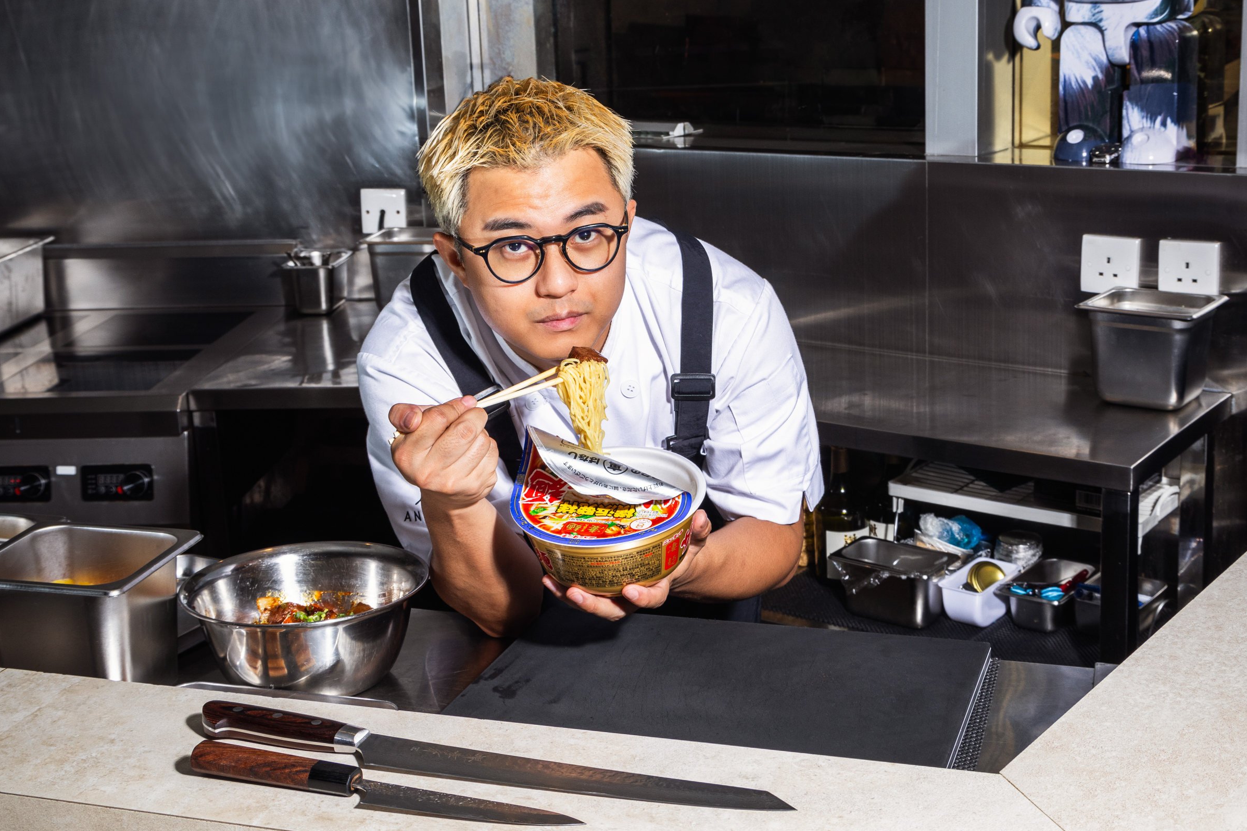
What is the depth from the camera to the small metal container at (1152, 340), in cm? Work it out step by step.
Opposite edges: (1080, 302), (1228, 301)
True size parallel to the image plane ≈ 23.4 cm
Apparent size = √((1228 − 1080)² + (302 − 301)²) = 148 px
Focal length ≈ 1630 px
Depth = focal length × true size ÷ apparent size = 1630 × 23.4 ÷ 148 = 257.7 cm
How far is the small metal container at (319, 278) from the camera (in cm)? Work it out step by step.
Opposite edges: (276, 261), (349, 261)
True size parallel to the image plane ≈ 15.2 cm
Apparent size = 349 − 276 = 73 px
Depth = focal length × true size ÷ apparent size = 1630 × 15.2 ÷ 73 = 339.4 cm
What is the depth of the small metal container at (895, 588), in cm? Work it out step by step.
Opposite edges: (829, 566), (939, 588)
True size parallel to the image plane ≈ 19.1 cm
Apparent size = √((939 − 829)² + (588 − 566)²) = 112 px
Depth = focal length × true size ÷ apparent size = 1630 × 19.1 ÷ 112 = 278.0 cm
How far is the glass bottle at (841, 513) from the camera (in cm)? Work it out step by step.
Opposite edges: (843, 448), (822, 578)
True size parallel to the image plane ≈ 24.2 cm
Apparent size = √((843 − 822)² + (578 − 448)²) = 132 px
Depth = focal length × true size ÷ apparent size = 1630 × 24.2 ÷ 132 = 298.8 cm
